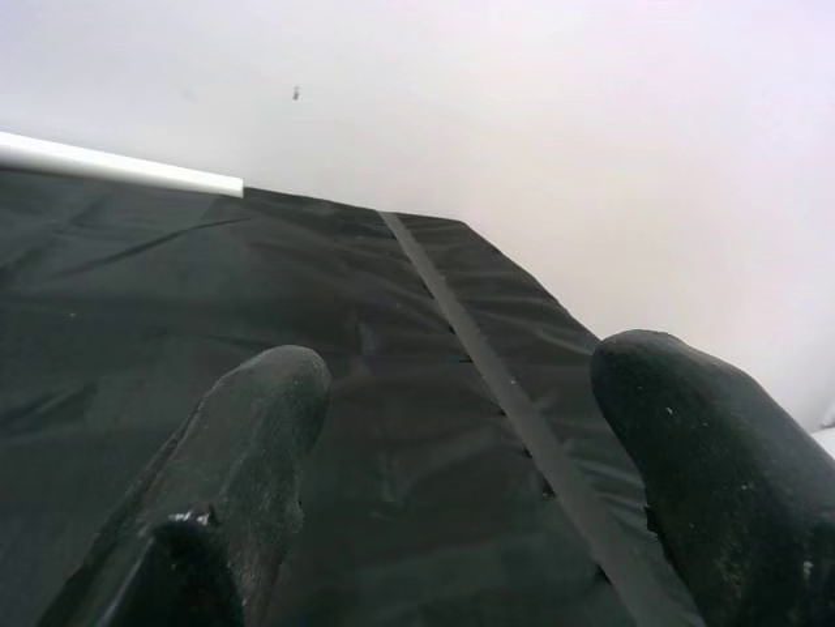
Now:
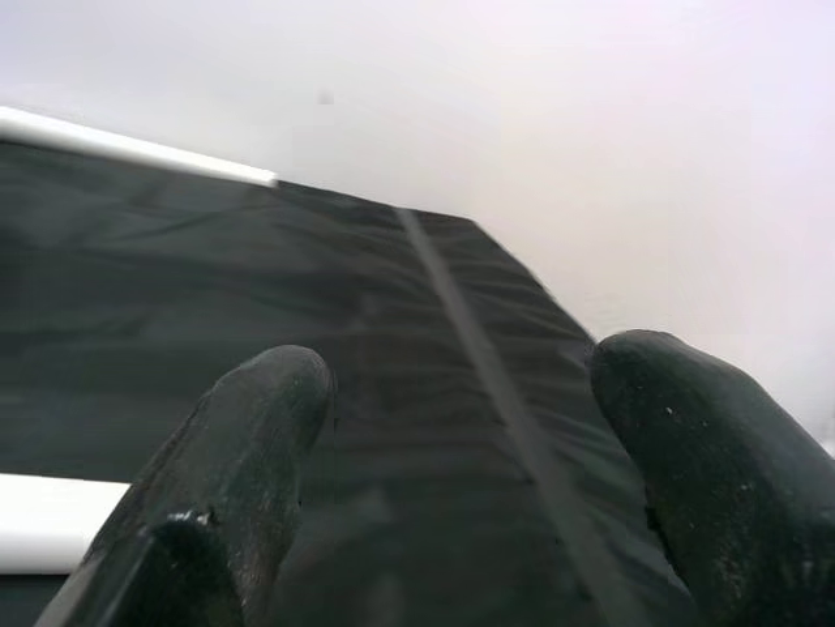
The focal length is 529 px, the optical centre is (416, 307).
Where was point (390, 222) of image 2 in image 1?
[377, 230]
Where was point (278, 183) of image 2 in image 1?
[246, 191]
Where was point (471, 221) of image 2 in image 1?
[463, 223]
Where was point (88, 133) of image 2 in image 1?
[21, 142]
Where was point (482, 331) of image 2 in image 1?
[501, 362]
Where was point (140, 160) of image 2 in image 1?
[86, 170]
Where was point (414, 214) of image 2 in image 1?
[400, 219]
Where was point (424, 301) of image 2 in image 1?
[430, 328]
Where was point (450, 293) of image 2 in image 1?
[456, 315]
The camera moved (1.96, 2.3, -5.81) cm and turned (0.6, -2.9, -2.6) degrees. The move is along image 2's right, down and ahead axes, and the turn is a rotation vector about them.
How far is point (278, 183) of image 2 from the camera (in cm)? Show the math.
Match in image 1: (246, 191)
Lens distortion: small
Corrected for the turn = (246, 191) rotated by (-0.6, 2.9, 2.6) degrees = (281, 192)
Disparity in y = 192 - 183 = 9 px, too small to triangulate
Estimated depth ≈ 62.7 cm
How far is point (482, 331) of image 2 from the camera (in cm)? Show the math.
Match in image 1: (501, 362)
Lens distortion: small
Corrected for the turn = (501, 362) rotated by (-0.6, 2.9, 2.6) degrees = (526, 373)
Disparity in x = 526 - 482 = 44 px
Pixels from centre = 526 - 416 = 110 px
Depth = (focal length * move right - pixels from centre * move ahead) / disparity = (529 * 1.96 - 110 * (-5.81)) / 44 = (1036.84 - (-639.1)) / 44 = 1675.94 / 44 = 38.1 cm
